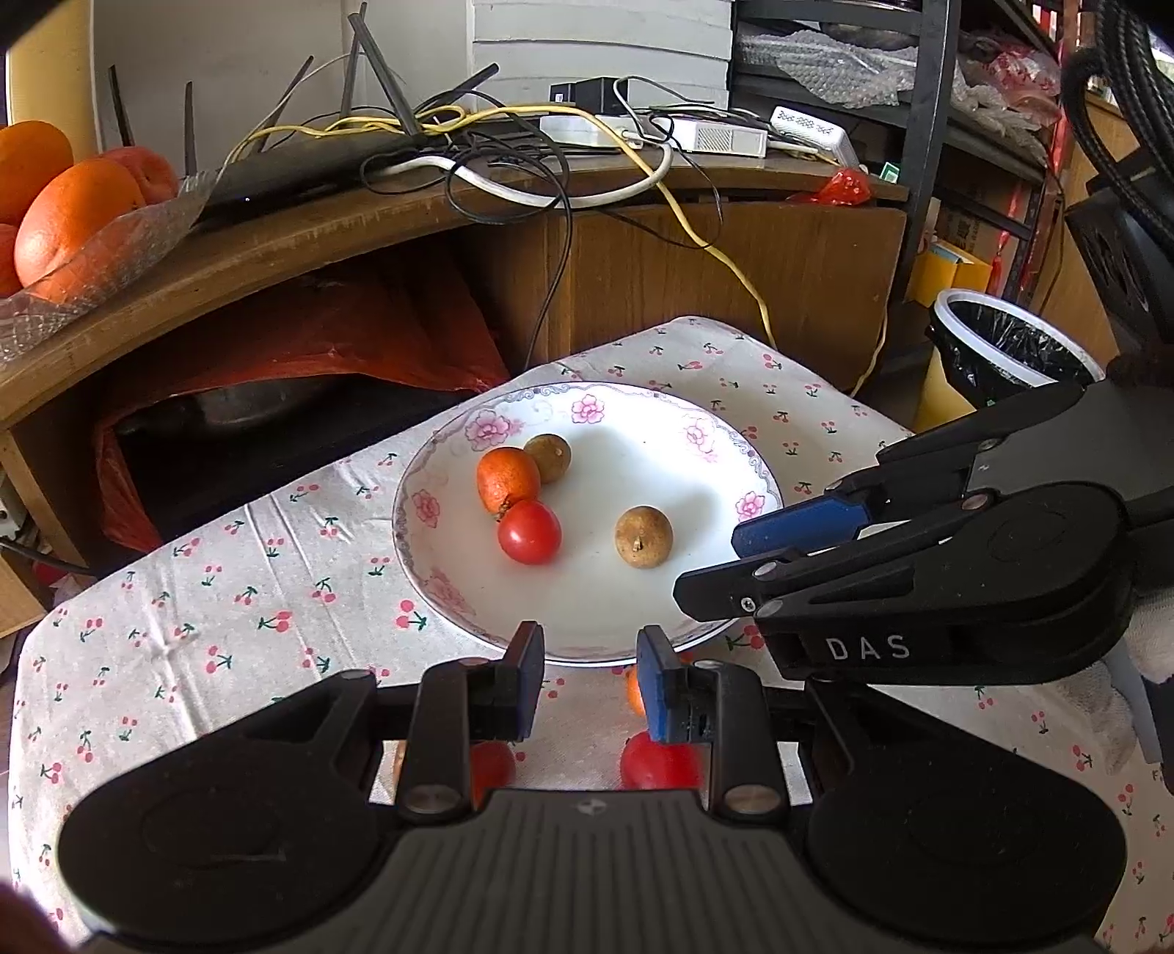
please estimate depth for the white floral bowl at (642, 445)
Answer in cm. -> Roughly 30.9 centimeters.
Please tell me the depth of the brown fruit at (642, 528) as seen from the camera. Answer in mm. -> I'd say 244 millimeters.
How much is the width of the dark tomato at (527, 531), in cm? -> That'd be about 2.9 centimeters.
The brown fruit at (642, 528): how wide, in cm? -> 2.6 centimeters or so.
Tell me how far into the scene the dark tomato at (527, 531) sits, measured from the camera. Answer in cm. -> Around 24.1 centimeters.
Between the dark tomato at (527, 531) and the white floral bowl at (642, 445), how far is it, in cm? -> Around 10.0 centimeters, point to point.
